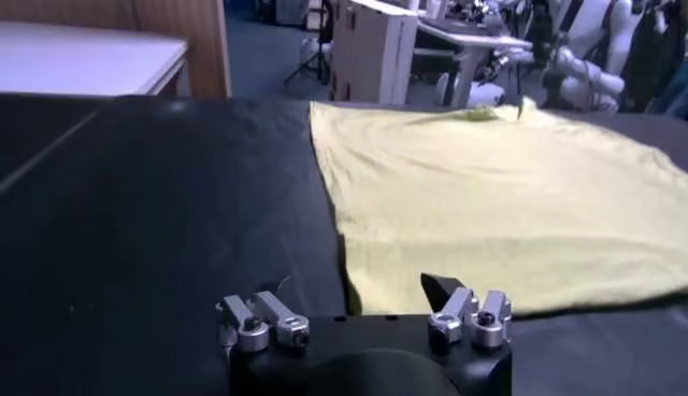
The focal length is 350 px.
what depth is the spot at pixel (446,26) at
(Unit: millimetres) A rough figure will do. 1584 mm
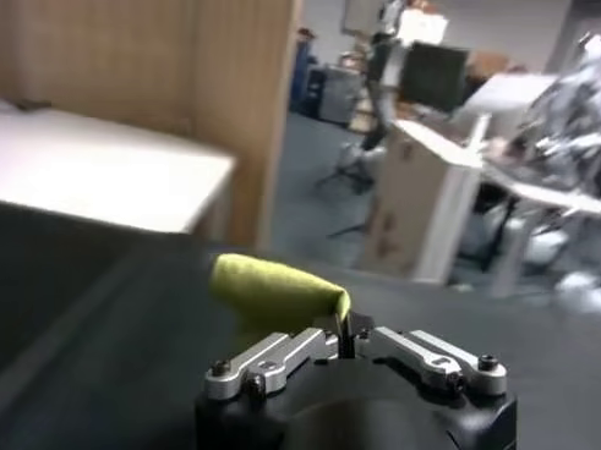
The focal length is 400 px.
what depth is the spot at pixel (534,136) at
(Unit: millimetres) A rough figure will do. 2777 mm
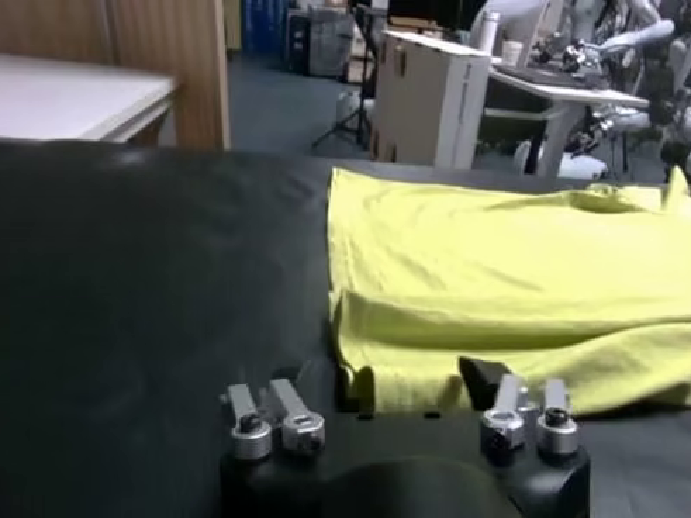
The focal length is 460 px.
what depth is the spot at pixel (159,490) at
(Unit: millimetres) A rough figure will do. 195 mm
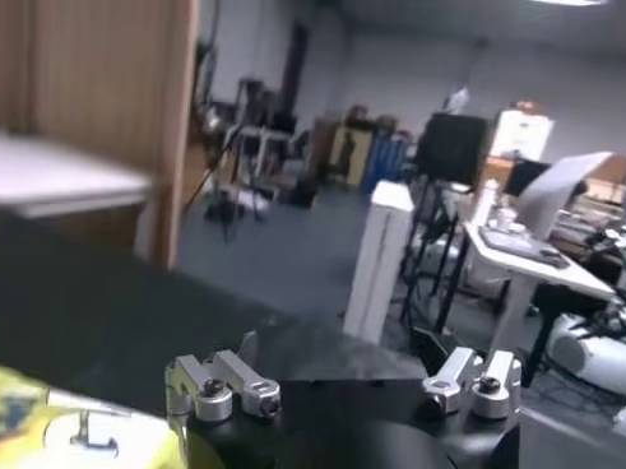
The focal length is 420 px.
what depth is the spot at pixel (147,340) at
(Unit: millimetres) A rough figure will do. 453 mm
